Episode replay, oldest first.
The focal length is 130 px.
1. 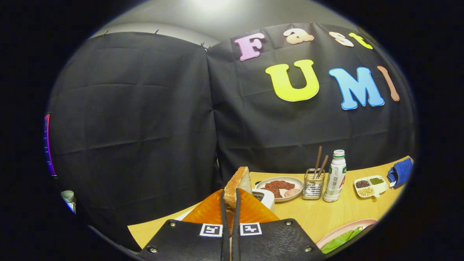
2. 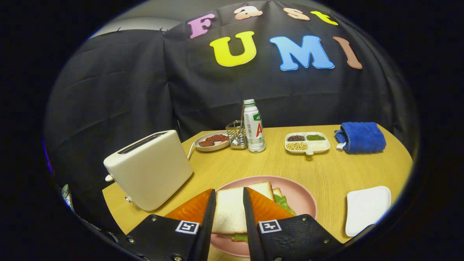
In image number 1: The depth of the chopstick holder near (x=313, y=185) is 13.2 in.
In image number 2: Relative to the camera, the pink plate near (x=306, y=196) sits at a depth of 7.0 in.
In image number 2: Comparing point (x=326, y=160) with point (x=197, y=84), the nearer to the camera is point (x=326, y=160).
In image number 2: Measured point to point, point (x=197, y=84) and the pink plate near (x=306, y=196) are 37.5 in apart.
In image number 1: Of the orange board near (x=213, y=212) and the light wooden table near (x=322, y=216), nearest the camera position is the orange board.
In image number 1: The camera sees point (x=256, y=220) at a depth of 2.8 in.
